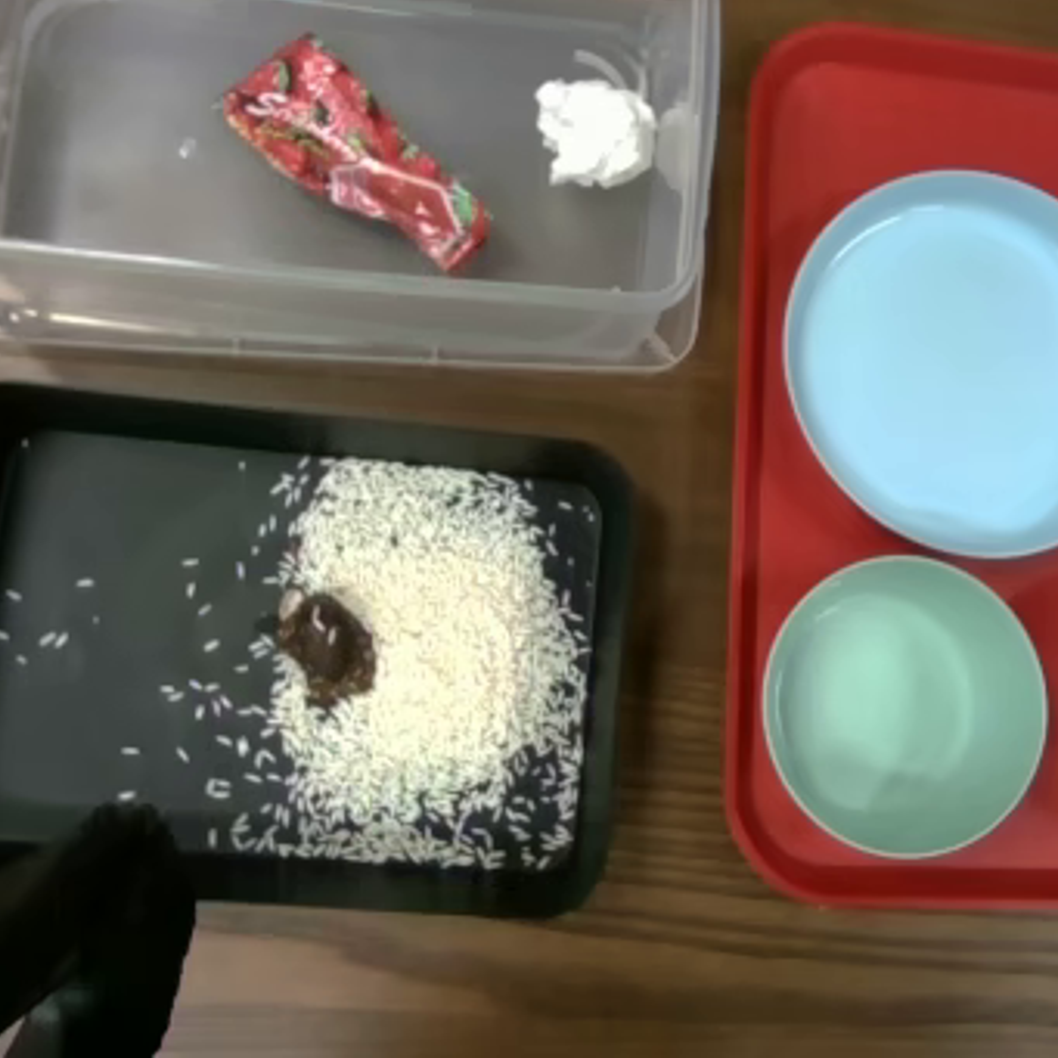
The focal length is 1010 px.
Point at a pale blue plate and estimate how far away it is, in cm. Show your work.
Position in the image: (975, 389)
Edge pixels: (974, 175), (974, 556)
Span in pixels = 556 − 175 = 381 px
True span ≈ 18.3 cm
Distance = focal length × true span / span in pixels = 1010 × 18.3 / 381 = 48.5 cm
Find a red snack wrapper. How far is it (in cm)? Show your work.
Position in the image: (302, 110)
Edge pixels: (325, 198), (396, 128)
Span in pixels = √((396 − 325)² + (198 − 128)²) = 100 px
True span ≈ 4.5 cm
Distance = focal length × true span / span in pixels = 1010 × 4.5 / 100 = 45.5 cm
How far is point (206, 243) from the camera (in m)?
0.438
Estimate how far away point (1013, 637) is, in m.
0.418
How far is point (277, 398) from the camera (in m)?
0.433
